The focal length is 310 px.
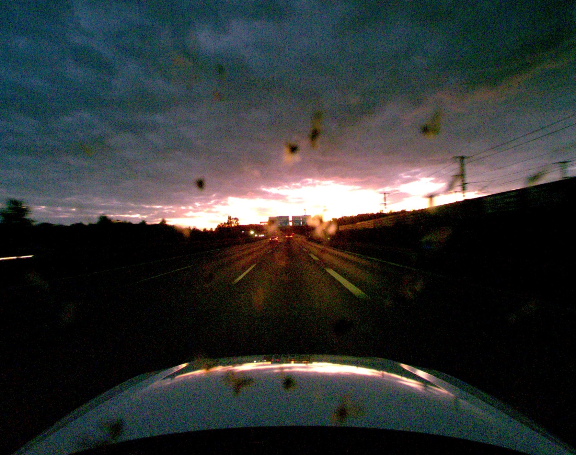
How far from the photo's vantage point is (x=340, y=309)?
6415 millimetres

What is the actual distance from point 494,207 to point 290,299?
33192mm

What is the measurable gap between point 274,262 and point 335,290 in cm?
973

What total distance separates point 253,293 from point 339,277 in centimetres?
400

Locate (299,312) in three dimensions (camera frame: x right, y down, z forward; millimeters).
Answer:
(216, 1645, 6132)

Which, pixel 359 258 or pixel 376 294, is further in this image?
pixel 359 258

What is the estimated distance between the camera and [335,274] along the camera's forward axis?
12.0 m

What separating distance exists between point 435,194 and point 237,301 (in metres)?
11.5

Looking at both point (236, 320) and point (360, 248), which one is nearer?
point (236, 320)

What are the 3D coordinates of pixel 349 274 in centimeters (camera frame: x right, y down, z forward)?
(234, 179, 1191)

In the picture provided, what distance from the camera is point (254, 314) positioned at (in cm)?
602

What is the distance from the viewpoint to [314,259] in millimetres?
19101

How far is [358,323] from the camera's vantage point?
17.7 ft

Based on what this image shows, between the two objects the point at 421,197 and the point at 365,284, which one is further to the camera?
the point at 421,197

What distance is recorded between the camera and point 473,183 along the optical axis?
5501 cm

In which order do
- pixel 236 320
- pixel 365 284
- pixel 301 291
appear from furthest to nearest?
pixel 365 284, pixel 301 291, pixel 236 320

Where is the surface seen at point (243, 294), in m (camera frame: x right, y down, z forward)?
(-1.17, 1.74, 8.10)

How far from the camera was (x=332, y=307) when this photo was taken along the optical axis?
6553 millimetres

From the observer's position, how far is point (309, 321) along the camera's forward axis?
5.55 meters

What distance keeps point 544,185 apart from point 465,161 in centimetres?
3030

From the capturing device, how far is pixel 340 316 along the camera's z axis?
19.0ft

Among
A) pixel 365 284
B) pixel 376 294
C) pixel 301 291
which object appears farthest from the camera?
pixel 365 284

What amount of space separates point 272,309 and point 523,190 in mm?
31334
